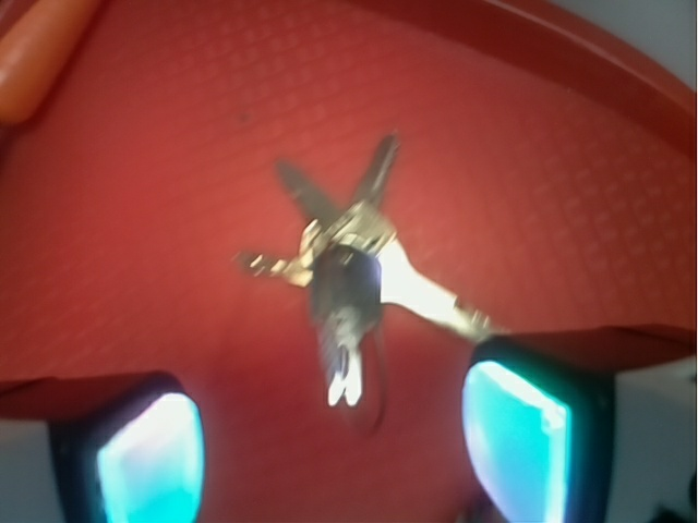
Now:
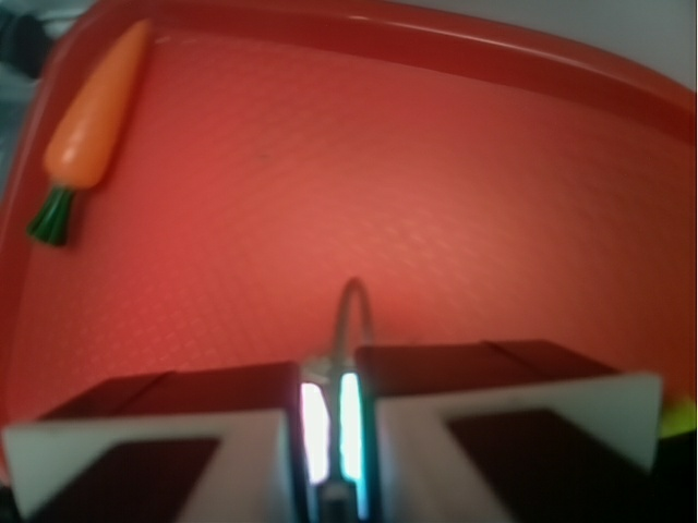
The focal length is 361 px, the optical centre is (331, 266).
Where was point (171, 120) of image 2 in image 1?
[135, 54]
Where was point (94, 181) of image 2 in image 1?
[24, 115]
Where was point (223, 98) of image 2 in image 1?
[204, 37]
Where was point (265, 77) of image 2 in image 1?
[262, 20]
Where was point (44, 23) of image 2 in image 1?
out of view
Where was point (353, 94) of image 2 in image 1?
[369, 57]
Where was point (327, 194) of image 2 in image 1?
[318, 175]
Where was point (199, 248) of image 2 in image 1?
[139, 220]
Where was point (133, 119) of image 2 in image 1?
[89, 48]
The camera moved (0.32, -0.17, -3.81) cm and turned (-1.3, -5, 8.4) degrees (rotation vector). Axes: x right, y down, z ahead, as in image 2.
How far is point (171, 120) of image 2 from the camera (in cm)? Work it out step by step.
Match in image 1: (135, 54)
Lens distortion: too large to triangulate
Depth: about 18.0 cm
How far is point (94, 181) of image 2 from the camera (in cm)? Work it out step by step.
Match in image 1: (24, 115)
Lens distortion: too large to triangulate
Depth: about 17.6 cm
